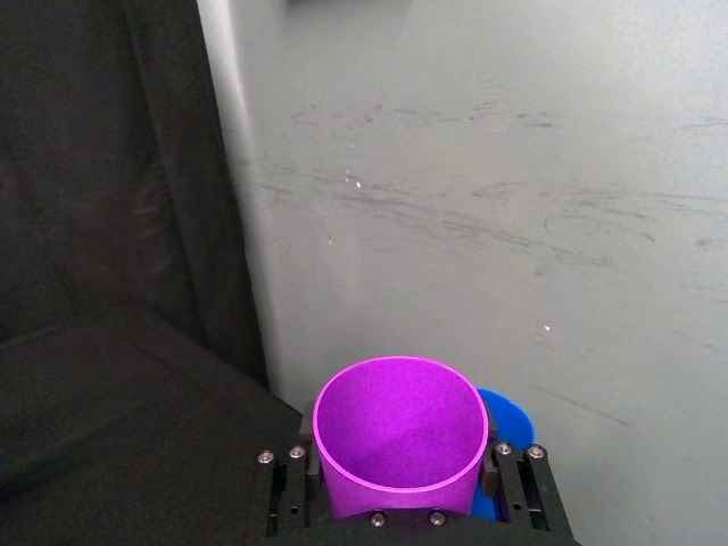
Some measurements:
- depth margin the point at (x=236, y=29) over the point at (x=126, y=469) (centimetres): 36.3
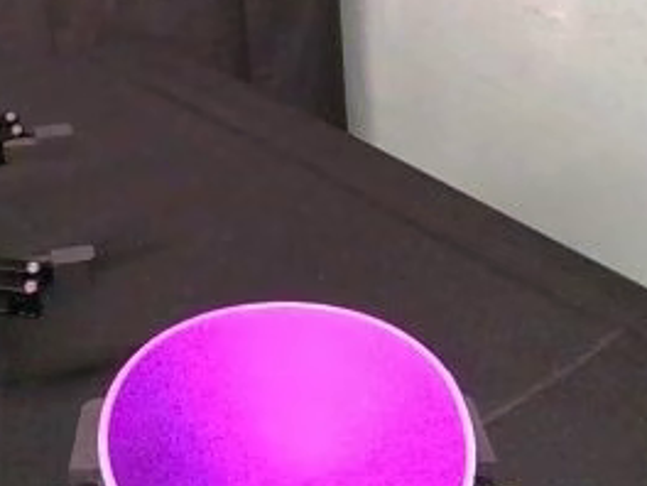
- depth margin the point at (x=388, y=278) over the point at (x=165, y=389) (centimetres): 39.1
